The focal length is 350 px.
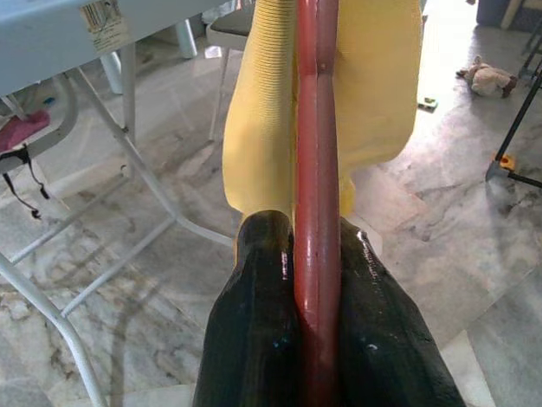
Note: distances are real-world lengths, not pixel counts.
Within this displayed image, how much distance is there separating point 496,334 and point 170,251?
85.5 centimetres

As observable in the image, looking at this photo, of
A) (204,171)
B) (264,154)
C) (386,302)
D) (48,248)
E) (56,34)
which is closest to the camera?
(386,302)

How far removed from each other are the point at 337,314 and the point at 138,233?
3.462ft

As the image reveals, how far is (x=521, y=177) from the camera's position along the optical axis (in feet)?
3.70

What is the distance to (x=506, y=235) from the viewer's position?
1029 mm

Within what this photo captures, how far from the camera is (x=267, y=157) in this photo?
4.90 inches

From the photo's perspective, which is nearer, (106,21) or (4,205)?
(106,21)

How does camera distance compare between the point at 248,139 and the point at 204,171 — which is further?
the point at 204,171

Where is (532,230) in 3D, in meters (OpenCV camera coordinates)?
(0.781, 0.082, 1.040)

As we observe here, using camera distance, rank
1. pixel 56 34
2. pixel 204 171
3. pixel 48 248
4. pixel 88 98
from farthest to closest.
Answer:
pixel 204 171 > pixel 48 248 > pixel 88 98 > pixel 56 34

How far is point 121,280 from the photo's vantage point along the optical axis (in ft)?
3.08

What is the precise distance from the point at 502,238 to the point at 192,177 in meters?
0.97

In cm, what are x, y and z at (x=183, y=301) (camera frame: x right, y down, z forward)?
(-22.0, 25.0, 89.7)

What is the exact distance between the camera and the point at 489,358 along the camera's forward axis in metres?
0.80

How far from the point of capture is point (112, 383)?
0.78 m

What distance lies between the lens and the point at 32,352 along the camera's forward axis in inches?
32.87

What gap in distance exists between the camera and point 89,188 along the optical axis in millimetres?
1183

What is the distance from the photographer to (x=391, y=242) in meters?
1.02

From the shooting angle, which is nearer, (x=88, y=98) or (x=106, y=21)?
(x=106, y=21)

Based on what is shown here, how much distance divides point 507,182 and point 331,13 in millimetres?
1352

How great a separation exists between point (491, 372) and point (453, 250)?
0.33 m

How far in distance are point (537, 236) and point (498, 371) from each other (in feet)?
1.50

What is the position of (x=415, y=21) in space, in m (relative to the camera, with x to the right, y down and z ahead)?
(0.056, -0.070, 0.135)
